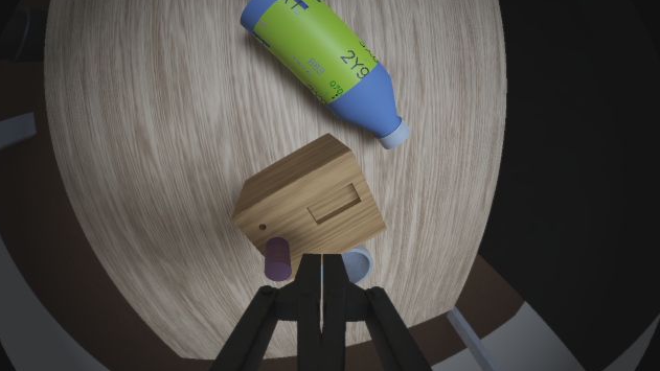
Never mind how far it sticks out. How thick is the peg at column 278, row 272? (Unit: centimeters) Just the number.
1.8
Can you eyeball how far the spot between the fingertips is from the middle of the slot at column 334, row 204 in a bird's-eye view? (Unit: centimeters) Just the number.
1.9
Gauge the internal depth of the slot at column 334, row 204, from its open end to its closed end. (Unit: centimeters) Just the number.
0.7
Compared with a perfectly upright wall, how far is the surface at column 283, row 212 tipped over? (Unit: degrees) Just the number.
90
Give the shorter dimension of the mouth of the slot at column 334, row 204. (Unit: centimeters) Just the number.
1.7
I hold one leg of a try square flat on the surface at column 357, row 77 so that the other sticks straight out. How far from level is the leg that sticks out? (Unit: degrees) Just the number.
86
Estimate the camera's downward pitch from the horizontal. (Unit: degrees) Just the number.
65
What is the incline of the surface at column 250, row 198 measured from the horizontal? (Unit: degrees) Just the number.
90
